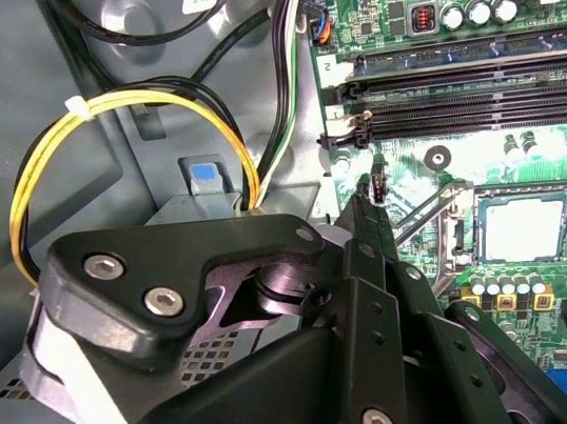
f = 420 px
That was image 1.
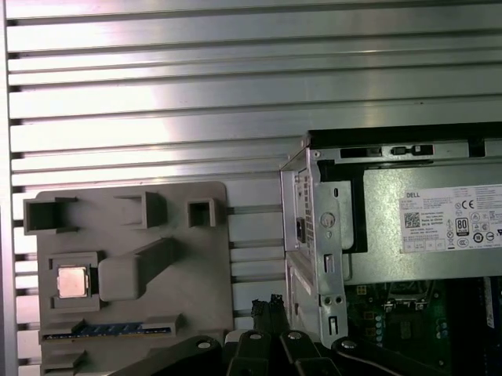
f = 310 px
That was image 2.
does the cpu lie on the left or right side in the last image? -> left
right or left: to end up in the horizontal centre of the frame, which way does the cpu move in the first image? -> left
